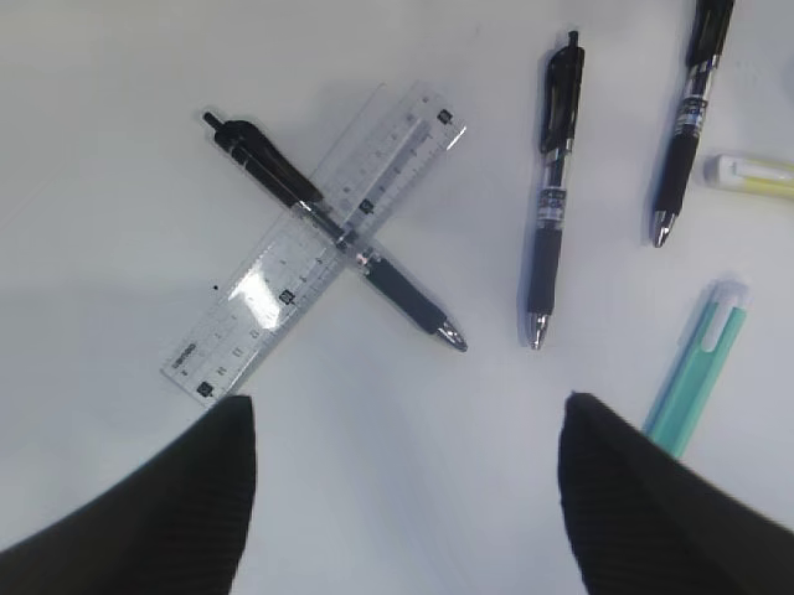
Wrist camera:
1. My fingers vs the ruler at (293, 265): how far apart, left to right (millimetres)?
Something like 47 millimetres left.
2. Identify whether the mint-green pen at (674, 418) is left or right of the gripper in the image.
Right for the mint-green pen at (674, 418).
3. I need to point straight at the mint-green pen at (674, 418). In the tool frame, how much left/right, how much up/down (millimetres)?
The gripper should go 121 millimetres right and 86 millimetres down.
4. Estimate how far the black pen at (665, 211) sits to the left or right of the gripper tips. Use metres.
Something like 0.120 metres right.
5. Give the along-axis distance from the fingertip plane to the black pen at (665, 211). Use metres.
About 0.175 metres along the axis.
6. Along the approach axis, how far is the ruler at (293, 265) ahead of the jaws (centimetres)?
13.9 centimetres in the pointing direction.
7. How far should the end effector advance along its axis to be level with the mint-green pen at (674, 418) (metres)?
Looks like 0.135 metres.
